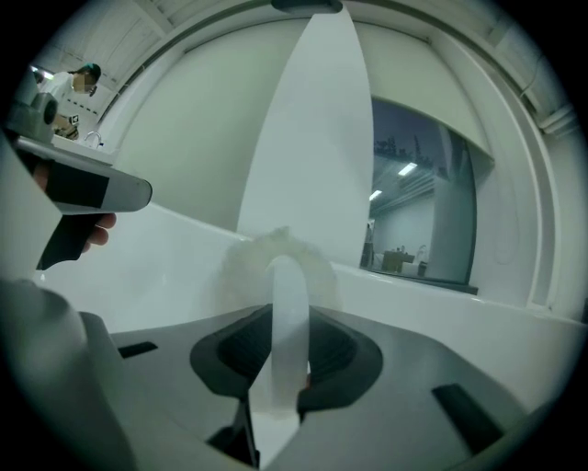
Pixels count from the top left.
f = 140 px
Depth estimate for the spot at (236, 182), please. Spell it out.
forty-seven centimetres
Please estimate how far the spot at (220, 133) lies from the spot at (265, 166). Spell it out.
forty-six centimetres
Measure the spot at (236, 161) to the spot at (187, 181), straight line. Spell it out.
twenty-three centimetres
